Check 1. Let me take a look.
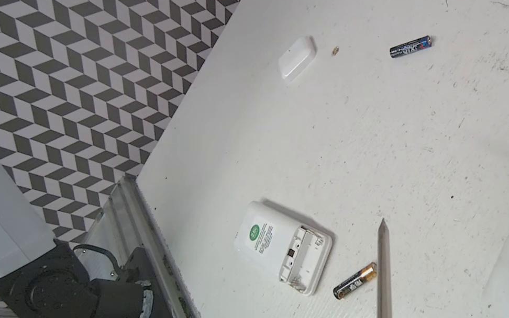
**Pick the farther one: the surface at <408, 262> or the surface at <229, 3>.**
The surface at <229, 3>

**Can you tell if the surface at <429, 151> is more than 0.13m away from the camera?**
Yes

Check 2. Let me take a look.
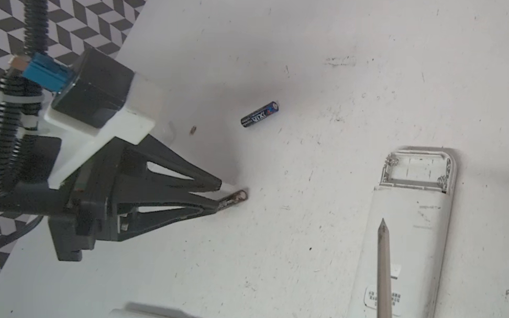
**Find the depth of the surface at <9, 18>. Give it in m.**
0.711m

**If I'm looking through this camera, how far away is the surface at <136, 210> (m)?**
0.334m

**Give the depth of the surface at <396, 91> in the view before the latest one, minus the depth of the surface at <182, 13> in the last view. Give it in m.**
-0.304m

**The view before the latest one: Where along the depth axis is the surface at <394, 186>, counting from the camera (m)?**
0.275m

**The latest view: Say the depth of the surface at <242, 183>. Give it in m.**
0.354m

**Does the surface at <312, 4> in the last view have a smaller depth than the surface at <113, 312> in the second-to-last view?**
Yes

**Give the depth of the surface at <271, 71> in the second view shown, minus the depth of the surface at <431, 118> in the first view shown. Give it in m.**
0.125m

